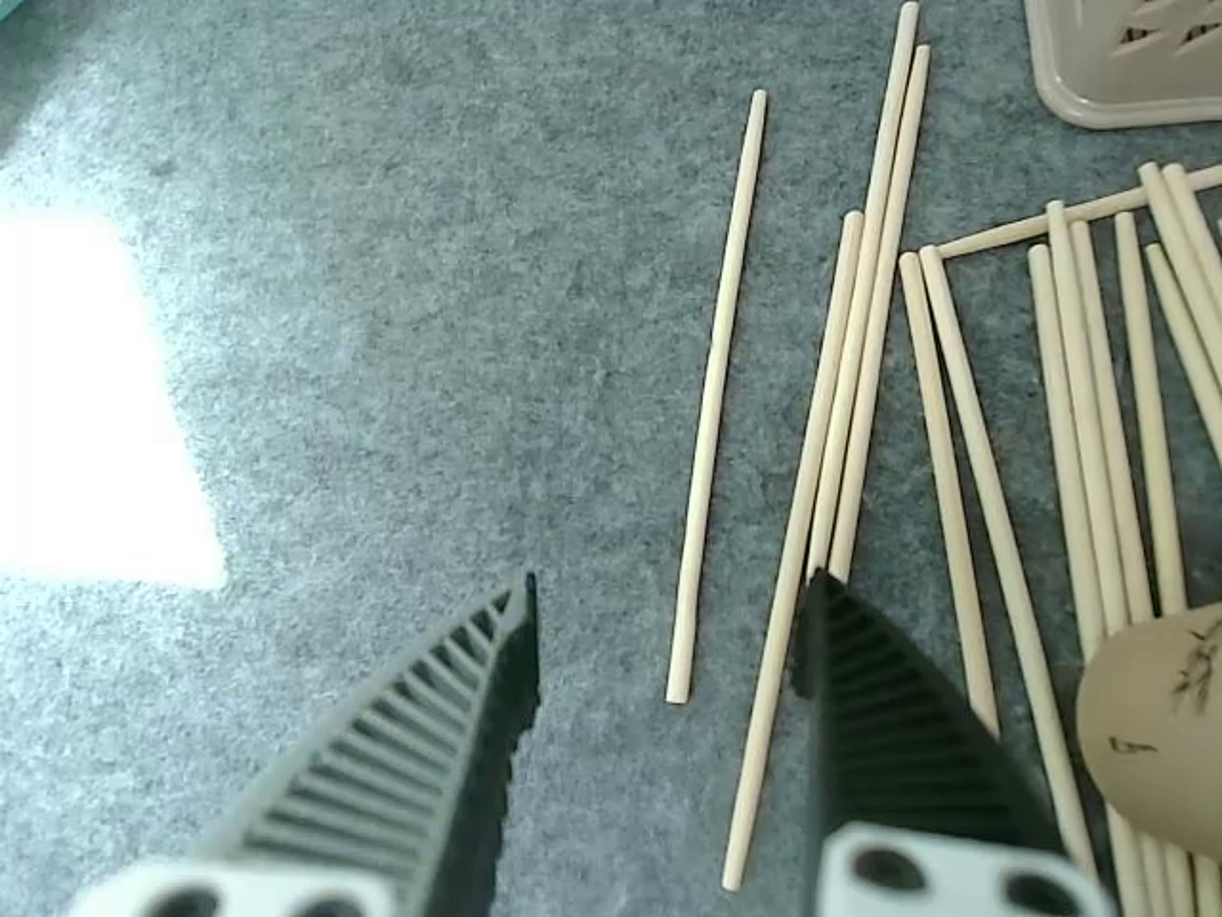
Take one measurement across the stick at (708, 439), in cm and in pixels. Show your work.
Physical span ≈ 19.3 cm
Opposite edges: (675, 702), (754, 92)
Span in the image = √((754 - 675)² + (702 - 92)²) = 615 px
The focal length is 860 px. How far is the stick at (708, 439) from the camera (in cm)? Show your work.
Distance from the camera = focal length × physical span / span in the image = 860 × 19.3 / 615 = 27.0 cm
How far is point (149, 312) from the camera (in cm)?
29.9
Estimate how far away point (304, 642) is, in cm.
25.8
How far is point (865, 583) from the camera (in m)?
0.236
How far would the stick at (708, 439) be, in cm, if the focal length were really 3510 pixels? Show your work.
Distance from the camera = focal length × physical span / span in the image = 3510 × 19.3 / 615 = 110.2 cm
